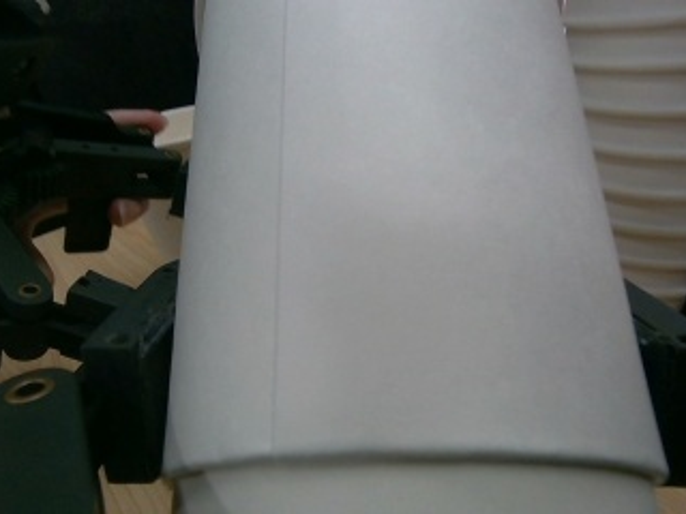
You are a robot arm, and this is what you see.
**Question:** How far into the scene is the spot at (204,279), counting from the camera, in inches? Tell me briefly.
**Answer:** Along the camera's viewing axis, the spot at (204,279) is 2.4in out.

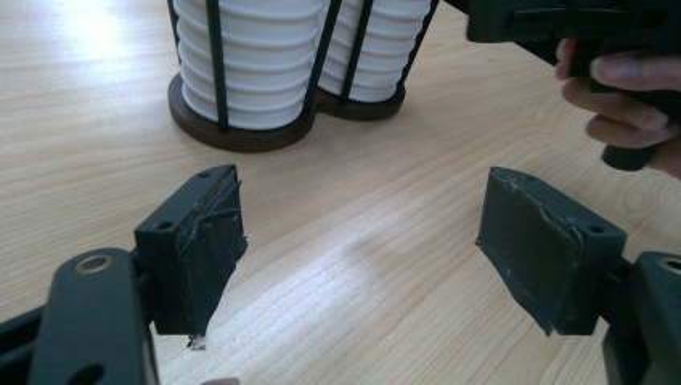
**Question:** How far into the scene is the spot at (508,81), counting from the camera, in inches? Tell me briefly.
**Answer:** Along the camera's viewing axis, the spot at (508,81) is 17.0in out.

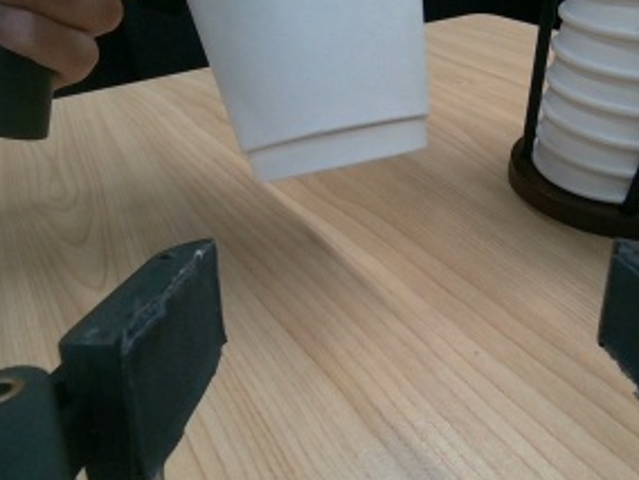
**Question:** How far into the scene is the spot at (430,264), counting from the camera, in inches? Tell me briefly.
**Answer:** Along the camera's viewing axis, the spot at (430,264) is 8.4in out.

